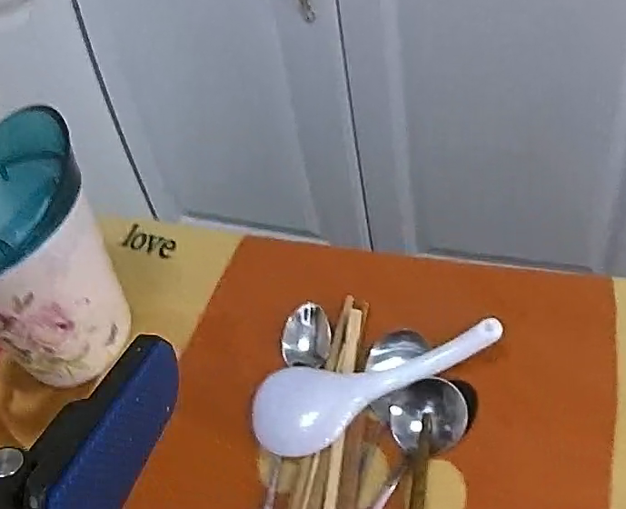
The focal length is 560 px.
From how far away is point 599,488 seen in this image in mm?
238

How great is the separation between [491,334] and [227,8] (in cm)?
58.3

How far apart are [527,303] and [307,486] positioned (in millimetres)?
173

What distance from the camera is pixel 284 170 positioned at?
0.869 meters

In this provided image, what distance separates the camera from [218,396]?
1.073ft

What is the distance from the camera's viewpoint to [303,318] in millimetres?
335

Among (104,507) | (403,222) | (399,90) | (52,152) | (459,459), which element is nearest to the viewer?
(104,507)

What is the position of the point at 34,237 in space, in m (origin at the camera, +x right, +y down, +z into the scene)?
(-0.149, -0.005, 0.273)

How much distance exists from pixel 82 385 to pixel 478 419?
251mm

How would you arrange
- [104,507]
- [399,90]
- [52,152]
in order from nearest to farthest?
[104,507] → [52,152] → [399,90]

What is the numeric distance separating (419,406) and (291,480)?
78 millimetres

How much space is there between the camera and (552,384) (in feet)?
0.942

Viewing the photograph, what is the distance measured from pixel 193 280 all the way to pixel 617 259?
634mm

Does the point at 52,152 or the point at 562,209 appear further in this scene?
the point at 562,209

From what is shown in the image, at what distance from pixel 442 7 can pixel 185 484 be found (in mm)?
544

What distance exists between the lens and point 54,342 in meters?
0.314

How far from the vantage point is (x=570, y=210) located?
2.341 feet

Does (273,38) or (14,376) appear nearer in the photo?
(14,376)

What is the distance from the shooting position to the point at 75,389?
0.348m

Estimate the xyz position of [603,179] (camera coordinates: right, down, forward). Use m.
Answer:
(0.377, -0.092, 0.656)

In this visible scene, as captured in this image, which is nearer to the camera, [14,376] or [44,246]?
[44,246]

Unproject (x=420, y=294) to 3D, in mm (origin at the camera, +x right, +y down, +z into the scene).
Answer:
(68, 26, 353)

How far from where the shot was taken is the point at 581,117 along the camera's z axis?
607 millimetres
